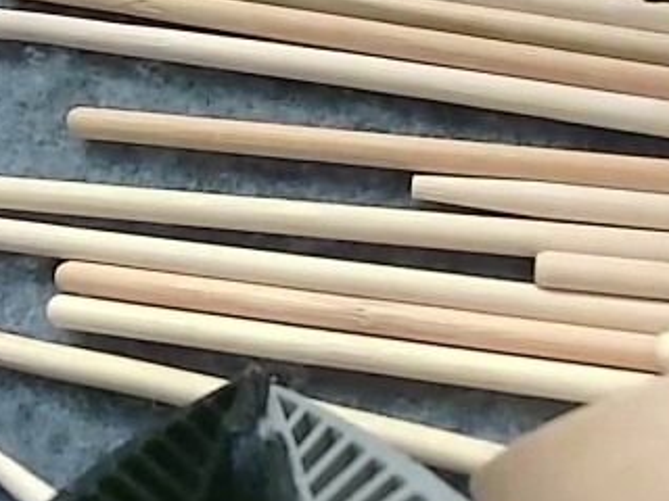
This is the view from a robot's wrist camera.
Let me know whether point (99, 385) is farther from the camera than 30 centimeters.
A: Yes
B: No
B
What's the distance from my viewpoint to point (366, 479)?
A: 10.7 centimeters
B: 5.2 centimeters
A
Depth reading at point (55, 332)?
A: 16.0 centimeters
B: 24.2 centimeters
A
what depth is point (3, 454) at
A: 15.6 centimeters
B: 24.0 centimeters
A
